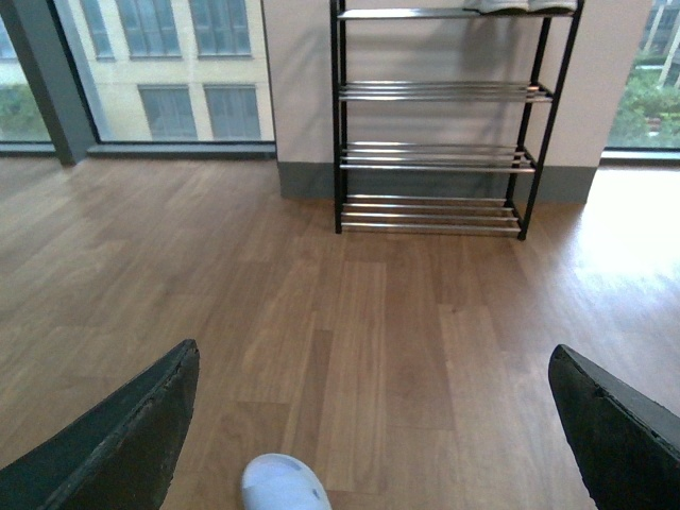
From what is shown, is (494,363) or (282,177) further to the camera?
(282,177)

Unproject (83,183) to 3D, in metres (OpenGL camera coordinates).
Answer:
(-0.883, 0.264, -1.442)

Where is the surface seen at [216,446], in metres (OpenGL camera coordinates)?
(-0.184, -0.277, -0.623)

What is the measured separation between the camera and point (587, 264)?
103.4 cm

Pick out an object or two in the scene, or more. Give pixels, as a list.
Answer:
- rack [429,159]

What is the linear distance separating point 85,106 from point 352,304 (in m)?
1.520

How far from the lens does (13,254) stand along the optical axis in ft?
3.474

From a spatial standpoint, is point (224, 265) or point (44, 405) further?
point (224, 265)

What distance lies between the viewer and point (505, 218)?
4.054 feet

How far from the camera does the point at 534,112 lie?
117.4 centimetres

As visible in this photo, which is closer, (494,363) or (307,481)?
(307,481)

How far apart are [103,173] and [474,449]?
4.910 feet

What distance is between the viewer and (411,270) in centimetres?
100.8

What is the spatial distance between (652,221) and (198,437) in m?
1.331

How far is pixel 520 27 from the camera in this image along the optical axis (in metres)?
1.030

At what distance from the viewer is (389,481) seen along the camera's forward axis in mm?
579

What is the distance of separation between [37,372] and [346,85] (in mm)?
944

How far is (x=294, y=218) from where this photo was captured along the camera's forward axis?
4.037ft
